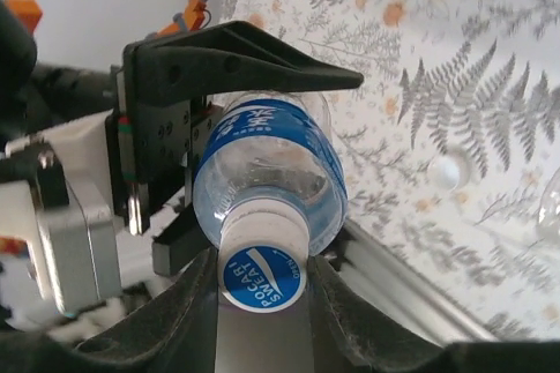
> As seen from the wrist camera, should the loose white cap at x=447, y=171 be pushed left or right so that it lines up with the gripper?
left
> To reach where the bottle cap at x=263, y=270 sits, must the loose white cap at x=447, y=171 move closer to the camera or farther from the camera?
closer
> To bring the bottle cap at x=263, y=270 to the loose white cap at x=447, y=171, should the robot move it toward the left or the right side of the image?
right
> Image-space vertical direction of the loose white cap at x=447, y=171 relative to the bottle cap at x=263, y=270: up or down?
up
